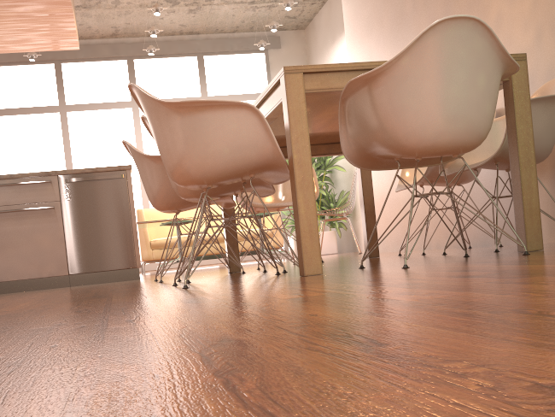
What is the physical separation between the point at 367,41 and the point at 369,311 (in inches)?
242

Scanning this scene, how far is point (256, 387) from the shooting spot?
0.59 meters

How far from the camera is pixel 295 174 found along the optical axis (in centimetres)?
294

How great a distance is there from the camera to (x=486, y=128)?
288cm

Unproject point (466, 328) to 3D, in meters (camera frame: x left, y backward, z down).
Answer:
(-0.21, -0.83, 0.13)

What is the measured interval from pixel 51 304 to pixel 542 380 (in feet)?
7.85

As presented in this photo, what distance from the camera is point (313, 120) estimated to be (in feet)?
13.5

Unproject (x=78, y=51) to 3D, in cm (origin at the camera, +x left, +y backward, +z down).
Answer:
(282, -1094, -221)

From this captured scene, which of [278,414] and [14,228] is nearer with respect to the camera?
[278,414]

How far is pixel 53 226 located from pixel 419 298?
489cm

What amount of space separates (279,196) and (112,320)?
4193 mm

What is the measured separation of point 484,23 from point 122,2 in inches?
303

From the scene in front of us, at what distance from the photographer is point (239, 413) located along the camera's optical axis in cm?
50

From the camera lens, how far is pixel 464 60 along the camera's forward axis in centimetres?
277

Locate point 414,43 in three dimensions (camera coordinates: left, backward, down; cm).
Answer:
(-48, -273, -58)

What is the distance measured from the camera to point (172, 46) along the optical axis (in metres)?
11.2

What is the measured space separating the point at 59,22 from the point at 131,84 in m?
5.10

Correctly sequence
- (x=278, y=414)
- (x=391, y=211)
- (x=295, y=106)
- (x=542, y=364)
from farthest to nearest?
(x=391, y=211), (x=295, y=106), (x=542, y=364), (x=278, y=414)

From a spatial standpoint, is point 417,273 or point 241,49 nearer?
point 417,273

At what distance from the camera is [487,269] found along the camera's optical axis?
204 cm

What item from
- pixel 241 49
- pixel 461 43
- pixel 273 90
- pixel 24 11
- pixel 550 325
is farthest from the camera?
pixel 241 49

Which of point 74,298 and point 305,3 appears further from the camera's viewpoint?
point 305,3

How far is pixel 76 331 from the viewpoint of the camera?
1344 mm
